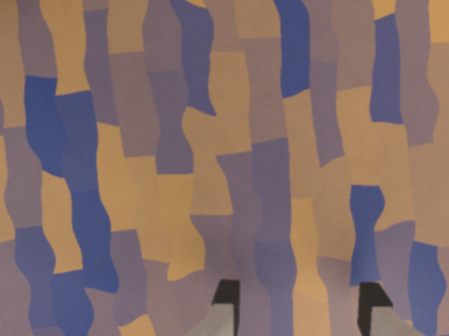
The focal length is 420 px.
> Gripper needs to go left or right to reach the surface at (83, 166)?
left
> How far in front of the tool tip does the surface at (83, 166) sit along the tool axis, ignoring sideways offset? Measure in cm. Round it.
about 2 centimeters
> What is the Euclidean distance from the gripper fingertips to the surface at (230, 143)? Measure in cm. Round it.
about 6 centimeters
